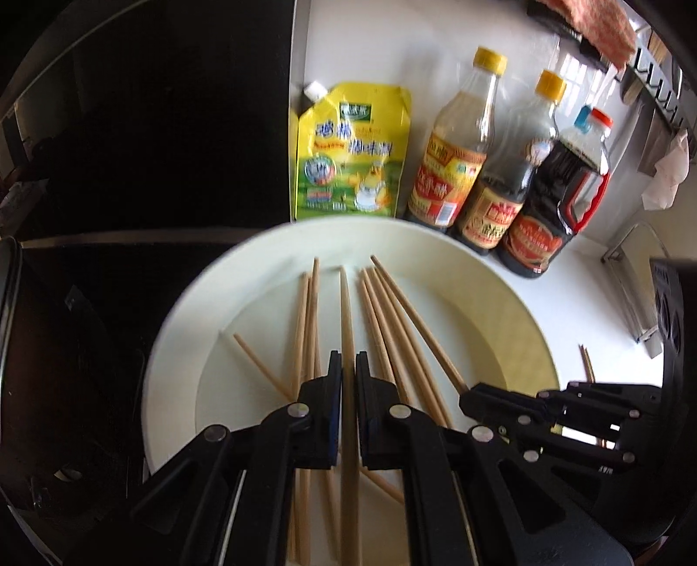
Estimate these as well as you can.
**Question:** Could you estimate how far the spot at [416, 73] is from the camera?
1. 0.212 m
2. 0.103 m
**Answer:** 1

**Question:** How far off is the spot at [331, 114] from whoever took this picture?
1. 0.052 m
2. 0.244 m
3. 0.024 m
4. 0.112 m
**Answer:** 2

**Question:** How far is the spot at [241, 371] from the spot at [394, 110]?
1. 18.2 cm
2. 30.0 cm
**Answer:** 2

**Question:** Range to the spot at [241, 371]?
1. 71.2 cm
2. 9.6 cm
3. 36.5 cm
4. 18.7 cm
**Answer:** 4

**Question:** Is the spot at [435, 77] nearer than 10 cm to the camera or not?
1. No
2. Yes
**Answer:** 1

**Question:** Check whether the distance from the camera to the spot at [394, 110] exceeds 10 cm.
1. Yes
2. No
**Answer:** 1

